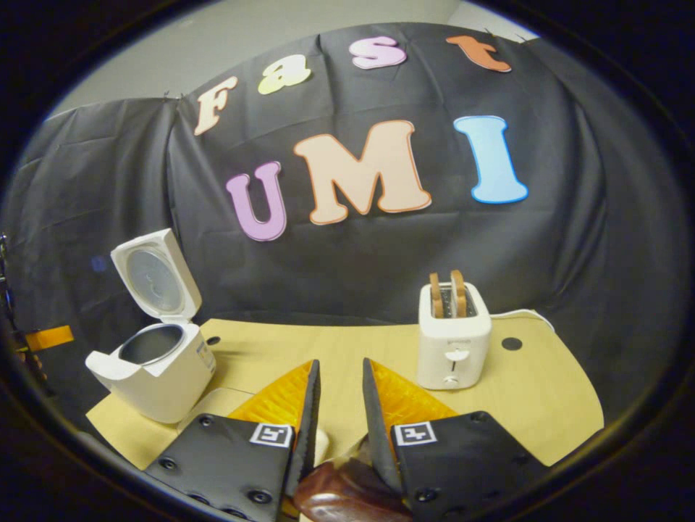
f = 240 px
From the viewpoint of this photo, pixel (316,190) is 67.3 centimeters away.
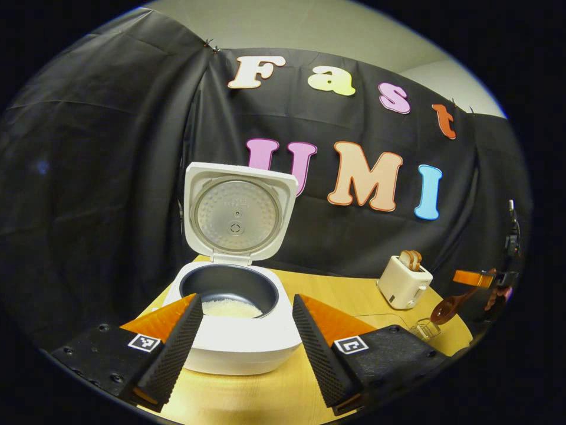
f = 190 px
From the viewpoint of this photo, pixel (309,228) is 78.0 centimeters away.
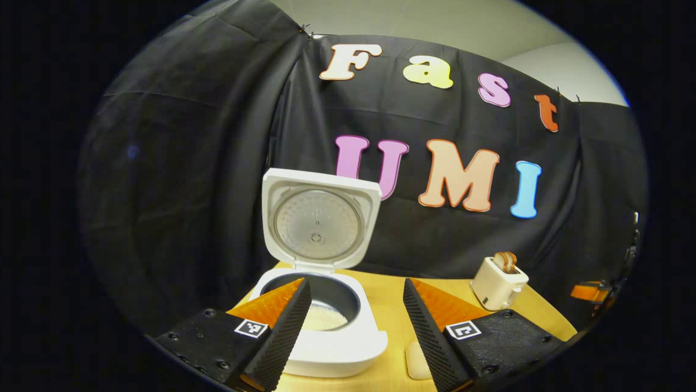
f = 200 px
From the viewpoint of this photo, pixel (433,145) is 64.9 centimeters away.
